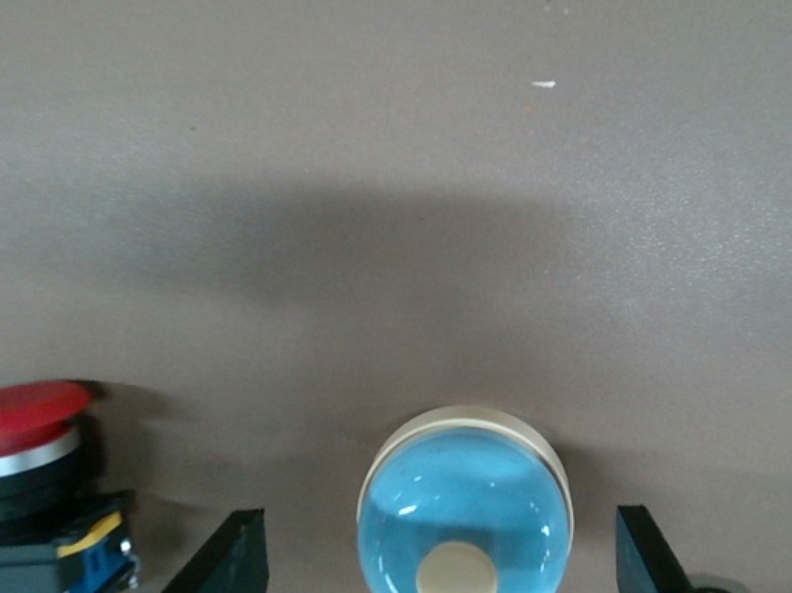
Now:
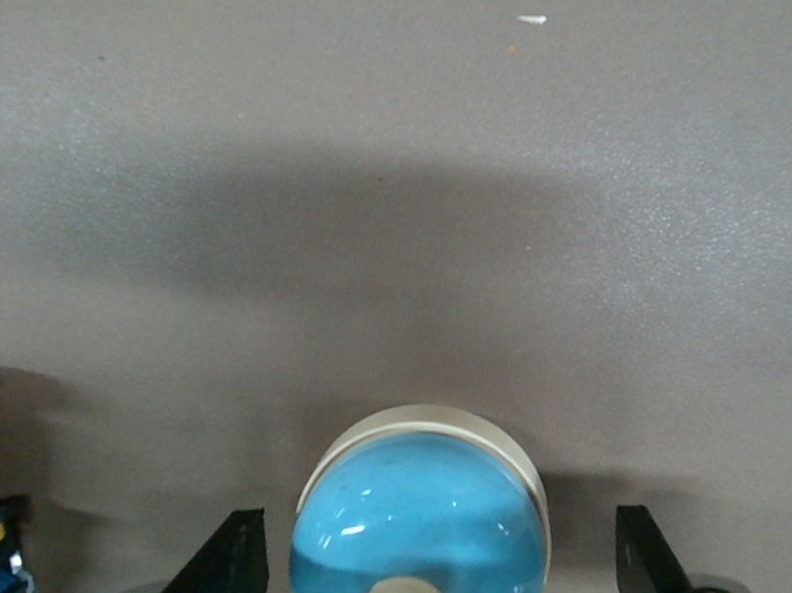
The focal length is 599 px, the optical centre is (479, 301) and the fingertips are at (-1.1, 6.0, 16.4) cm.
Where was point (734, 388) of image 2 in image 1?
[724, 385]
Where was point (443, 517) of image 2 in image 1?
[483, 495]
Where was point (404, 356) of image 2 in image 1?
[444, 365]
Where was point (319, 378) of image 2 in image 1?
[374, 384]
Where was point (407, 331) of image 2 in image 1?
[446, 344]
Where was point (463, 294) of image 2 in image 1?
[492, 312]
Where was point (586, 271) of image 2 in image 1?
[595, 290]
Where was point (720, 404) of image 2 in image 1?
[713, 397]
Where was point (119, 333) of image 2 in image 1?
[205, 351]
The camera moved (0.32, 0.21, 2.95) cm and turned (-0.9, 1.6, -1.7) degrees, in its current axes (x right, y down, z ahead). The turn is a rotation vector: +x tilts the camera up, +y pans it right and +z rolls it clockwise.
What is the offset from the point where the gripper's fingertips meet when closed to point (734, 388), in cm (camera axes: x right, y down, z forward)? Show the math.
In image 1: (724, 385)
Lens distortion: small
Corrected for the turn = (724, 385) rotated by (0.9, -1.6, 1.7) degrees = (702, 381)
Parallax in x = 702 − 734 = -32 px
Pixels from centre = 702 − 479 = 223 px
Depth = (focal length × move right − pixels from centre × move ahead) ÷ parallax = (599 × 0.32 − 223 × 2.95) ÷ (-32) = (191.68 − 657.85) ÷ (-32) = -466.17 ÷ (-32) = 14.6 cm
Right of the camera = (x − centre x) × depth ÷ focal length = (734 − 479) × 14.6 ÷ 599 = 6.2 cm
Down from the camera = (y − centre y) × depth ÷ focal length = (388 − 301) × 14.6 ÷ 599 = 2.1 cm
Offset = (right, down, depth) − fingertips = (6.2, 2.1, 14.6) − (-1.1, 6.0, 16.4) = (7.3, -3.9, -1.8) cm
Would closing now pinch that exact spot? no
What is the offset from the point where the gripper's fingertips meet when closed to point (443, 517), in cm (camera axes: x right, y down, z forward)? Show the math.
In image 1: (483, 495)
Lens distortion: small
Corrected for the turn = (483, 495) rotated by (0.9, -1.6, 1.7) degrees = (461, 485)
Parallax in y = 485 − 517 = -32 px
Pixels from centre = 485 − 301 = 184 px
Depth = (focal length × move down − pixels from centre × move ahead) ÷ parallax = (599 × 0.21 − 184 × 2.95) ÷ (-32) = (125.79 − 542.8) ÷ (-32) = -417.01 ÷ (-32) = 13.0 cm
Right of the camera = (x − centre x) × depth ÷ focal length = (443 − 479) × 13.0 ÷ 599 = -0.8 cm
Down from the camera = (y − centre y) × depth ÷ focal length = (517 − 301) × 13.0 ÷ 599 = 4.7 cm
Offset = (right, down, depth) − fingertips = (-0.8, 4.7, 13.0) − (-1.1, 6.0, 16.4) = (0.3, -1.3, -3.4) cm
Would closing now pinch that exact spot? maybe
